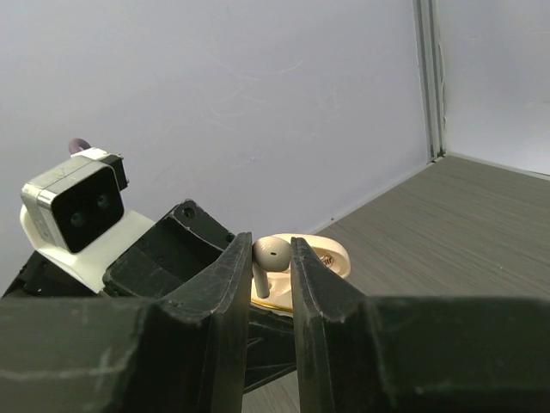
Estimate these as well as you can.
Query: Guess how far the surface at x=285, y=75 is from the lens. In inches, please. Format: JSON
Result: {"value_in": 23.7}
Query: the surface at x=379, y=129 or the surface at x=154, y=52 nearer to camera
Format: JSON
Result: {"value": "surface at x=154, y=52"}
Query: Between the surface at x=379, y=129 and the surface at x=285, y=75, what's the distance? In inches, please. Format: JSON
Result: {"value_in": 10.1}
